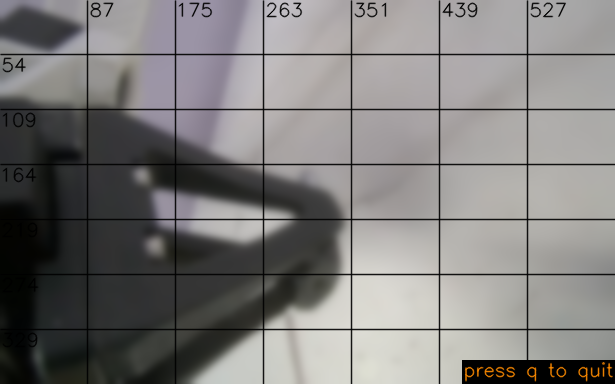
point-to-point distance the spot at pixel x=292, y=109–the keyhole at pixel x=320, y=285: 26.3 cm
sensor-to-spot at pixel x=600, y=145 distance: 14.2 cm
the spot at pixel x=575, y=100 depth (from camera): 15.5 cm
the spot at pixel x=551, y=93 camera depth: 16.4 cm
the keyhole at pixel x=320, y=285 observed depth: 13.2 cm
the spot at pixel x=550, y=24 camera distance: 17.5 cm
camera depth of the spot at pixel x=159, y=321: 7.5 cm
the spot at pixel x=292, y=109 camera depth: 37.2 cm
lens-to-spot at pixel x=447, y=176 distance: 19.7 cm
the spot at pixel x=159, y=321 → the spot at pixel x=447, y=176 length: 16.3 cm
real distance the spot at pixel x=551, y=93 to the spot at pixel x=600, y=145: 3.2 cm
